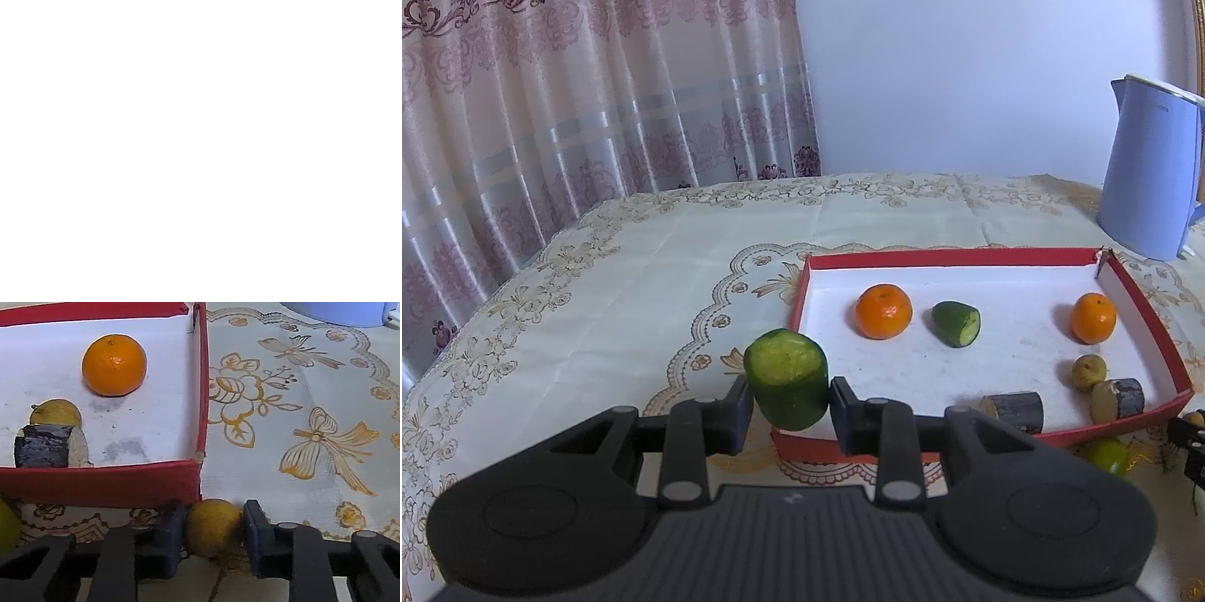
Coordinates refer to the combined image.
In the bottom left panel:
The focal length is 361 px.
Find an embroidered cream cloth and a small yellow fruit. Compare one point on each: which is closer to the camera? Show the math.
Embroidered cream cloth: at (384, 401), depth ≈ 25.4 cm
Small yellow fruit: at (214, 526), depth ≈ 12.8 cm
Compare the depths: 12.8 < 25.4
Closer: small yellow fruit
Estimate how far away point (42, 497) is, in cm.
16.2
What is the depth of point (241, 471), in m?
0.197
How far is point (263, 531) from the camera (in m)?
0.101
